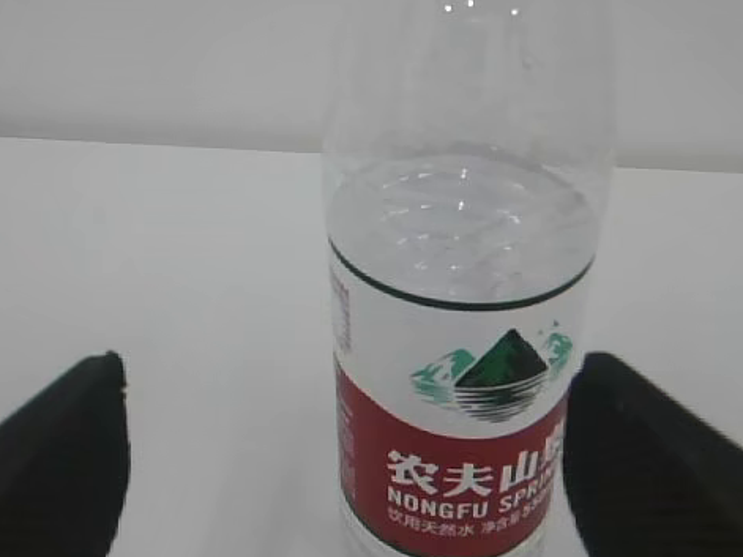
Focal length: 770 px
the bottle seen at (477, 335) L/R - Right.
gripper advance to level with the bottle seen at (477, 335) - 0.036 meters.
